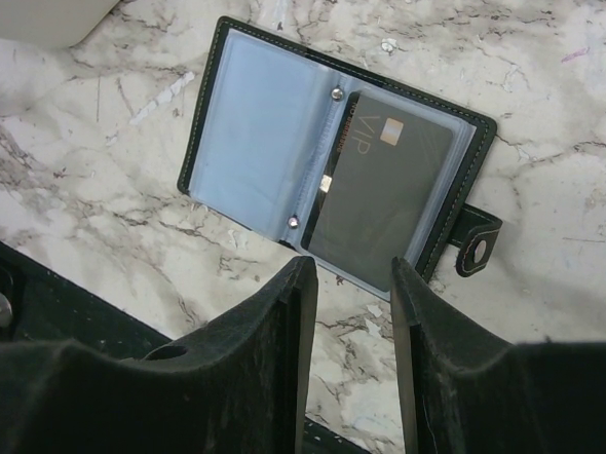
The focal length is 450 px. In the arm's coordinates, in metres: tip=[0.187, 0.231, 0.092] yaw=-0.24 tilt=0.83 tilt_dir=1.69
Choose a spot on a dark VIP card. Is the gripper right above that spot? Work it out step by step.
Dark VIP card: pixel (390, 150)
Going straight down, the gripper lands at: (409, 233)
Gap right in the image ≈ -0.009 m
Gap up in the image ≈ 0.039 m
Image right, in the arm's axes = (cos(yaw), sin(yaw)) = (cos(-0.24), sin(-0.24)) = (0.971, -0.238)
Image up, in the arm's axes = (-sin(yaw), cos(yaw)) = (0.238, 0.971)
Move = gap right * image right + gap up * image up = -0.009 * (0.971, -0.238) + 0.039 * (0.238, 0.971) = (0.001, 0.040) m
Goal = tip + move = (0.187, 0.231) + (0.001, 0.040) = (0.188, 0.271) m
Length of the move = sqrt(0.001^2 + 0.040^2) = 0.040 m
Lined up (within 0.02 m)? 0.040 >= 0.02, so no
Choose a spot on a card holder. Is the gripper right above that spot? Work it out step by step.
Card holder: pixel (336, 156)
Going straight down, the gripper lands at: (409, 233)
Gap right in the image ≈ -0.037 m
Gap up in the image ≈ 0.036 m
Image right, in the arm's axes = (cos(yaw), sin(yaw)) = (cos(-0.24), sin(-0.24)) = (0.971, -0.238)
Image up, in the arm's axes = (-sin(yaw), cos(yaw)) = (0.238, 0.971)
Move = gap right * image right + gap up * image up = -0.037 * (0.971, -0.238) + 0.036 * (0.238, 0.971) = (-0.027, 0.044) m
Goal = tip + move = (0.187, 0.231) + (-0.027, 0.044) = (0.160, 0.275) m
Length of the move = sqrt((-0.027)^2 + 0.044^2) = 0.052 m
Lined up (within 0.02 m)? 0.052 >= 0.02, so no
